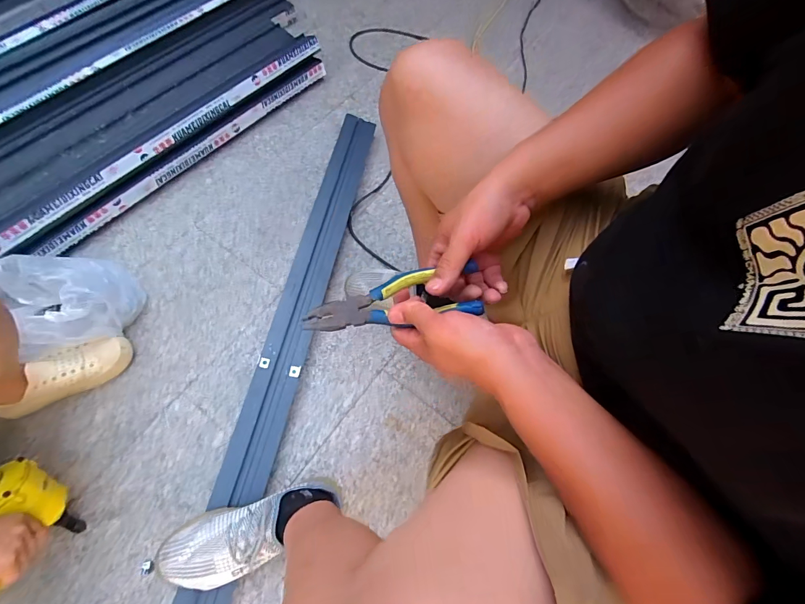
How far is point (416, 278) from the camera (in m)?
0.39
